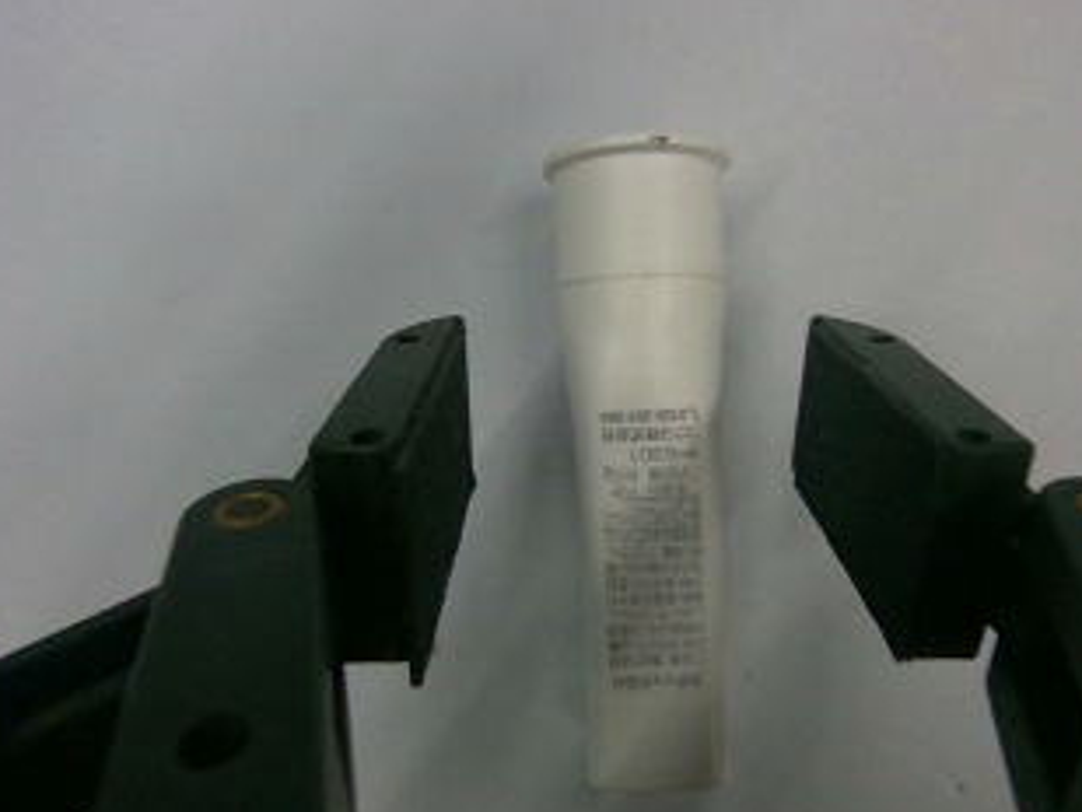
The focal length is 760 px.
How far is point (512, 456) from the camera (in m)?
0.127
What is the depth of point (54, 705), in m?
0.064
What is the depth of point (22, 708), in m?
0.063
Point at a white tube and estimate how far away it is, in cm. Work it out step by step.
Pixel: (639, 204)
Endpoints: (637, 138), (637, 785)
Size in pixels = 785 − 138 = 647 px
True size ≈ 8.9 cm
Depth = focal length × true size ÷ size in pixels = 760 × 8.9 ÷ 647 = 10.5 cm
